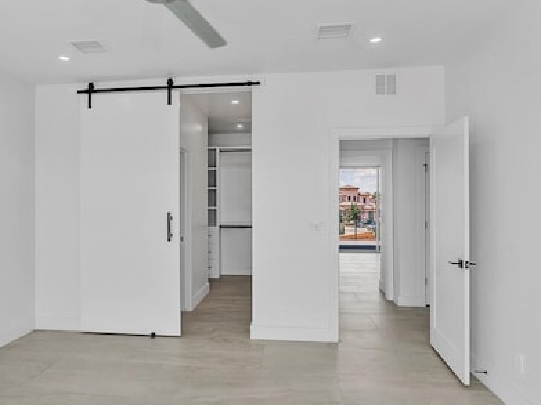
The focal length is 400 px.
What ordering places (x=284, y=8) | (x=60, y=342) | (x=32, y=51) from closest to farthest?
(x=284, y=8) → (x=32, y=51) → (x=60, y=342)

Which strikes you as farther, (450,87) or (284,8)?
(450,87)

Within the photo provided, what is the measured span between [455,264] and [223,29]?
2.51 meters

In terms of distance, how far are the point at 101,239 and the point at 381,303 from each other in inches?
147

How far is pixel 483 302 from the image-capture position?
3.28 m

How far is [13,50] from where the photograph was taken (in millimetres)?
3149

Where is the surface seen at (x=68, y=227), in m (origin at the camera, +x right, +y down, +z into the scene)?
(-2.21, 0.27, 4.18)

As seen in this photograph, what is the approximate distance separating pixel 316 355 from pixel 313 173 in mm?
1694

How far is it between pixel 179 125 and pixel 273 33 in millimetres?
1489

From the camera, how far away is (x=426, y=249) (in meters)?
5.55

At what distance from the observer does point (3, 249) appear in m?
3.69

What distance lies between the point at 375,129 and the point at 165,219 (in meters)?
2.28

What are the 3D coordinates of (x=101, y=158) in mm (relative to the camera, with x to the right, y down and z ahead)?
(-1791, -469, 4070)

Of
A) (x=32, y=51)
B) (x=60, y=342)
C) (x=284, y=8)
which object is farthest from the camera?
(x=60, y=342)

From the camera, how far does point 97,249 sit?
4097mm

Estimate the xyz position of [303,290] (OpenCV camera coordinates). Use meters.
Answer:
(0.31, 0.87, 4.05)

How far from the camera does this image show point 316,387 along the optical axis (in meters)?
3.06

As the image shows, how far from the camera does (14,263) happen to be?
12.7 ft

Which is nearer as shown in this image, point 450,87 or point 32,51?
point 32,51

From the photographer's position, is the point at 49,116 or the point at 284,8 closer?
the point at 284,8

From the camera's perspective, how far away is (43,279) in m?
4.19

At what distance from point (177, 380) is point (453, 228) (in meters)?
2.47

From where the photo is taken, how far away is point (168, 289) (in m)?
4.07
